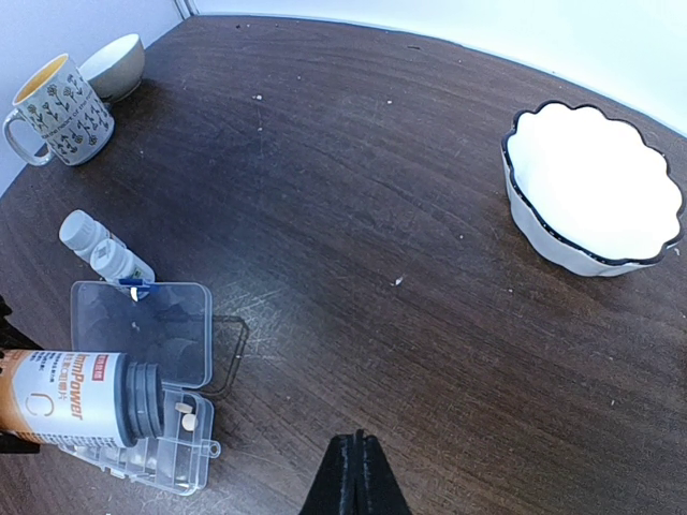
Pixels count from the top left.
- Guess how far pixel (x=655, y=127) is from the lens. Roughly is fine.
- 26 centimeters.
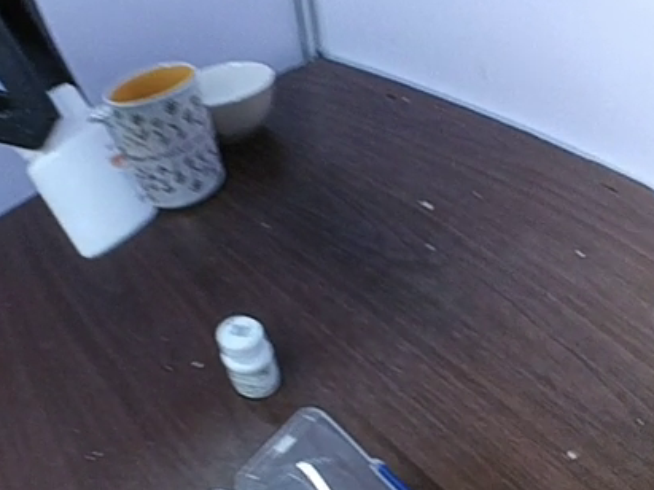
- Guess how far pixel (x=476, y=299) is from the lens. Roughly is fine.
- 38 centimeters.
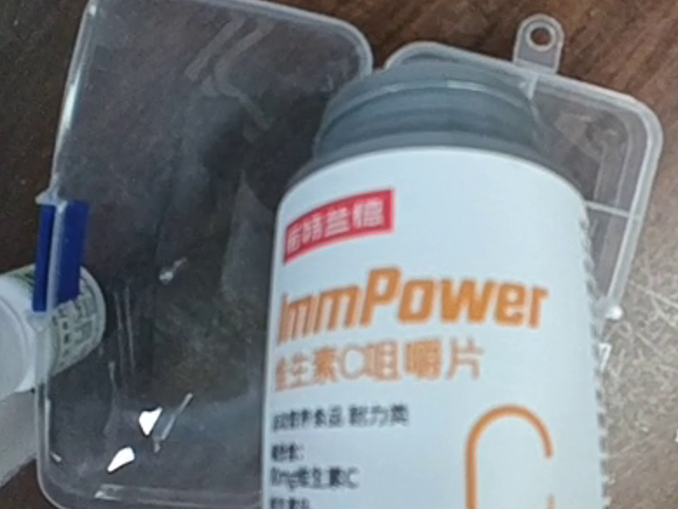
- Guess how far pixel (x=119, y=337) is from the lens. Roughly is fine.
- 16 centimeters.
